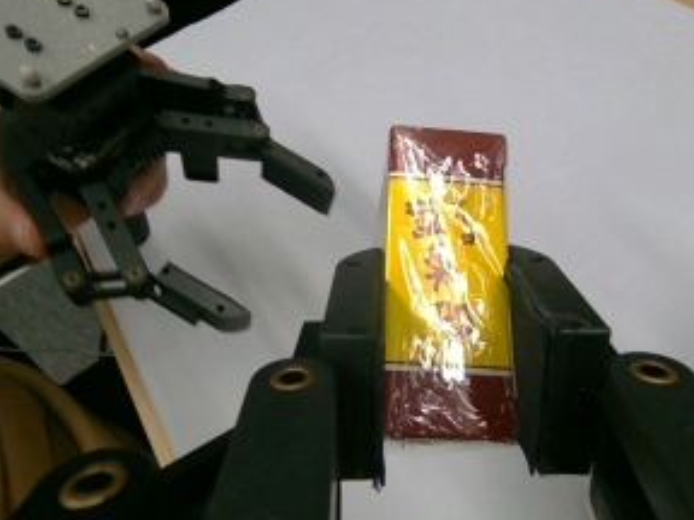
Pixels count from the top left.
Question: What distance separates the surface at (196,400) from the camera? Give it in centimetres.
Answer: Roughly 33 centimetres

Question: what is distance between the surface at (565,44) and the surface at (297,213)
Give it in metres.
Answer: Roughly 0.26 metres

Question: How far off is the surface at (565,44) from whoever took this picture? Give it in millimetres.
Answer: Roughly 416 millimetres

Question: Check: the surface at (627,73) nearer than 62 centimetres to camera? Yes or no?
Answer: Yes

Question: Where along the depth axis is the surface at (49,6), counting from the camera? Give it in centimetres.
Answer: Roughly 19 centimetres

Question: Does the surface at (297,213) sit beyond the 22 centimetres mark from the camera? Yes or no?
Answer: Yes

